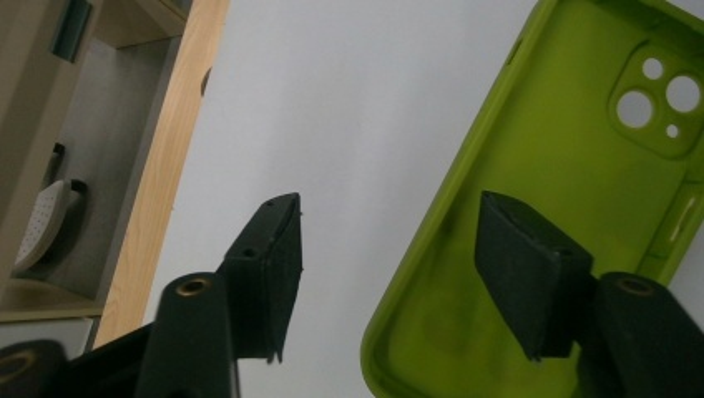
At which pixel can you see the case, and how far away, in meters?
(565, 166), 0.121 m
